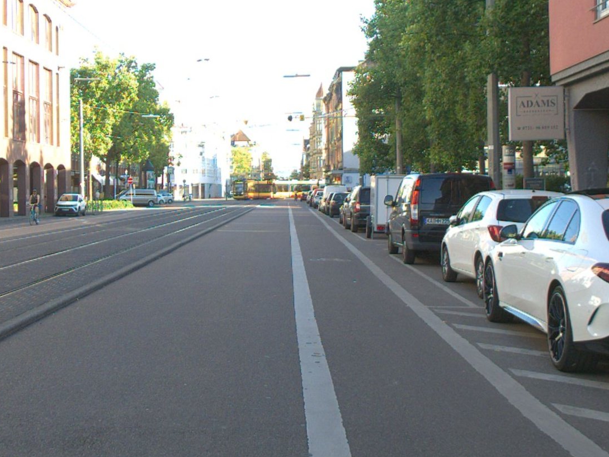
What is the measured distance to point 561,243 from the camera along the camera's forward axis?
8516mm

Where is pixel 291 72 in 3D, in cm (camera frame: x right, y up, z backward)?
(-83, 920, -5557)

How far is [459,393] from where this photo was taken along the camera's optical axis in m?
6.94

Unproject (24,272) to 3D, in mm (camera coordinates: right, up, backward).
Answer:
(-5039, -759, -15990)

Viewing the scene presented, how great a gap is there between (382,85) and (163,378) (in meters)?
46.7

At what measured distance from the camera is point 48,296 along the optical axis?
12.1m

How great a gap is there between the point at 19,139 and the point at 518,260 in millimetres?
53248

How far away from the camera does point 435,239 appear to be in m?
18.7

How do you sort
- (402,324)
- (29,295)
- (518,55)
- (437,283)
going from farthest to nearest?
(518,55)
(437,283)
(29,295)
(402,324)

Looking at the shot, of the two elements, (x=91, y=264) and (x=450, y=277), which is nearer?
(x=450, y=277)

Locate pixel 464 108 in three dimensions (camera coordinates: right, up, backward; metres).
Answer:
(5.85, 4.19, -33.50)

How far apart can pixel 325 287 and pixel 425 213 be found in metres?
4.89

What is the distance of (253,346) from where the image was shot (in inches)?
353

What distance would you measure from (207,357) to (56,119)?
6382 cm

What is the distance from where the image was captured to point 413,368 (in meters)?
7.93

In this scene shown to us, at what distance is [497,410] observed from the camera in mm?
6519

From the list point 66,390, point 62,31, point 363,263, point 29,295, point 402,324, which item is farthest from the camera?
point 62,31

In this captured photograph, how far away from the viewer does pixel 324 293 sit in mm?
13370

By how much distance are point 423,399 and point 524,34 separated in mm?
27019

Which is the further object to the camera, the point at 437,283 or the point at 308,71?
the point at 308,71

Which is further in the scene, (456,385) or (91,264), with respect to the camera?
(91,264)

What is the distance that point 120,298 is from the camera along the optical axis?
1241 centimetres

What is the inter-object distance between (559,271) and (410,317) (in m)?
2.99
